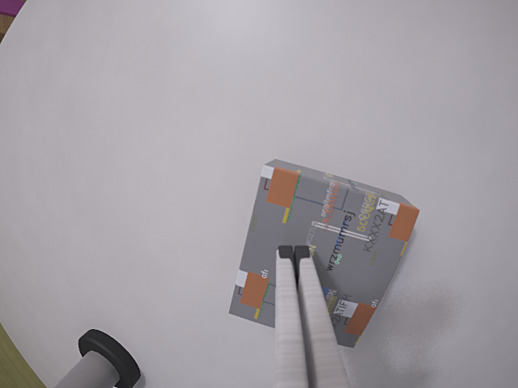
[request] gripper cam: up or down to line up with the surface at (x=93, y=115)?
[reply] Up.
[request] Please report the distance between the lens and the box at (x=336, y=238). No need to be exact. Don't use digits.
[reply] Thirteen centimetres.
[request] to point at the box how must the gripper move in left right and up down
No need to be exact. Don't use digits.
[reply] Right by two centimetres and up by zero centimetres.
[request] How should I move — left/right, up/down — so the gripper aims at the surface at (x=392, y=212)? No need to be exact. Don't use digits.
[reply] Right by five centimetres and up by two centimetres.
